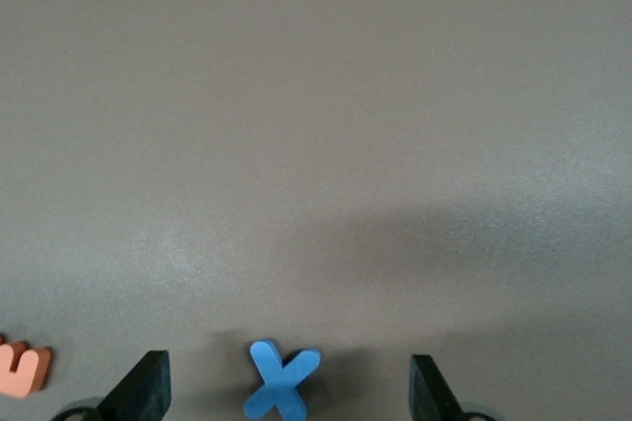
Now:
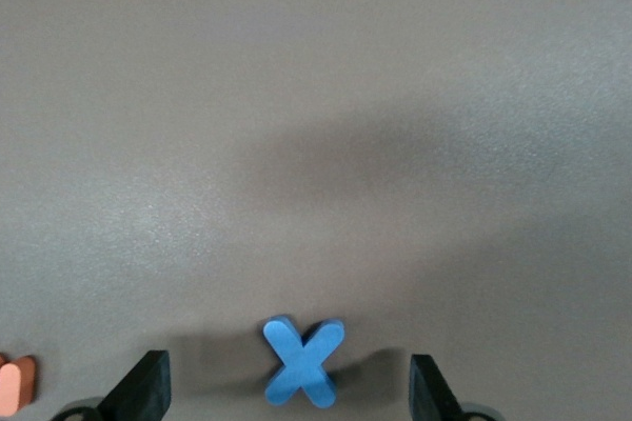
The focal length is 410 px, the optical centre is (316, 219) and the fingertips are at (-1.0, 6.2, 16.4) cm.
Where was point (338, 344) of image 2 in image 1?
[313, 370]
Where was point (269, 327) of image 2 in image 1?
[255, 347]
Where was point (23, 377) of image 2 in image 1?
[39, 365]
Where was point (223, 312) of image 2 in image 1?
[218, 329]
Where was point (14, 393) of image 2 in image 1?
[29, 377]
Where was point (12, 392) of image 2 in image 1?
[27, 376]
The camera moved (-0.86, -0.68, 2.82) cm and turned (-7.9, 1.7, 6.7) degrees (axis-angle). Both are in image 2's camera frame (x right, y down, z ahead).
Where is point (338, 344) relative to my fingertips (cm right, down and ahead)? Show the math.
In image 1: (313, 370)
Lens distortion: small
Corrected for the turn = (313, 370) rotated by (7.9, -1.7, -6.7) degrees = (315, 309)
Parallax in y = 309 - 344 = -35 px
Pixels from centre = 309 - 219 = 90 px
Depth = (focal length × move down - pixels from centre × move ahead) / parallax = (410 × (-0.68) - 90 × 2.82) / (-35) = (-278.8 - 253.8) / (-35) = -532.6 / (-35) = 15.2 cm
Right of the camera = (x - centre x) × depth / focal length = (338 - 316) × 15.2 / 410 = 0.8 cm
Down from the camera = (y - centre y) × depth / focal length = (344 - 219) × 15.2 / 410 = 4.6 cm
Offset = (right, down, depth) - fingertips = (0.8, 4.6, 15.2) - (-1.0, 6.2, 16.4) = (1.8, -1.6, -1.2) cm
Would closing now pinch that exact spot? maybe
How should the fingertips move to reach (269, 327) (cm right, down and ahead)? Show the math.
In image 1: (255, 347)
Lens distortion: small
Corrected for the turn = (255, 347) rotated by (7.9, -1.7, -6.7) degrees = (256, 294)
Parallax in y = 294 - 327 = -33 px
Pixels from centre = 294 - 219 = 75 px
Depth = (focal length × move down - pixels from centre × move ahead) / parallax = (410 × (-0.68) - 75 × 2.82) / (-33) = (-278.8 - 211.5) / (-33) = -490.3 / (-33) = 14.9 cm
Right of the camera = (x - centre x) × depth / focal length = (269 - 316) × 14.9 / 410 = -1.7 cm
Down from the camera = (y - centre y) × depth / focal length = (327 - 219) × 14.9 / 410 = 3.9 cm
Offset = (right, down, depth) - fingertips = (-1.7, 3.9, 14.9) - (-1.0, 6.2, 16.4) = (-0.7, -2.3, -1.5) cm
Would closing now pinch that exact spot? no
